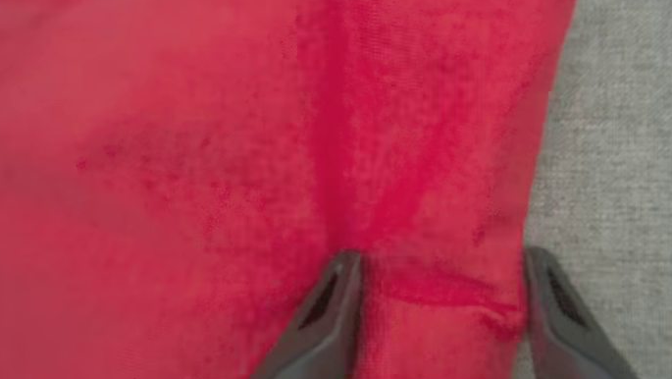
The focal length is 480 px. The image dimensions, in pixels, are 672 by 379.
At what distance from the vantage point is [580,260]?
88mm

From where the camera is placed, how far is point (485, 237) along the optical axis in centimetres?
9.2

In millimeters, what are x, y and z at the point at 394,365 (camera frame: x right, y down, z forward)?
(11, 33, 88)

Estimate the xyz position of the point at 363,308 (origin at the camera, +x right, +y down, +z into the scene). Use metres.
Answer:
(0.005, 0.024, 0.095)

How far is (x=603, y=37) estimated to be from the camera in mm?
99

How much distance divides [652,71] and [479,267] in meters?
0.056

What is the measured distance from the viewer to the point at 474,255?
0.091 meters

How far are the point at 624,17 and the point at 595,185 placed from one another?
0.039 m

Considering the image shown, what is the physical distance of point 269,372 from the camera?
7.7cm

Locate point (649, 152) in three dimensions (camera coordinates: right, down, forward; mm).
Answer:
(63, -8, 89)

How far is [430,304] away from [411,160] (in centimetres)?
2.9

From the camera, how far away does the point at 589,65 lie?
9.8cm

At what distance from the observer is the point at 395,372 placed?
0.088 meters

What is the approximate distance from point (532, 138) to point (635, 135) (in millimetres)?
22

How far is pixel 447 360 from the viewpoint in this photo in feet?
0.282

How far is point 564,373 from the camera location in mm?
70

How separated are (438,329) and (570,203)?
0.037m

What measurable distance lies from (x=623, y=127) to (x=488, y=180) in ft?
0.103
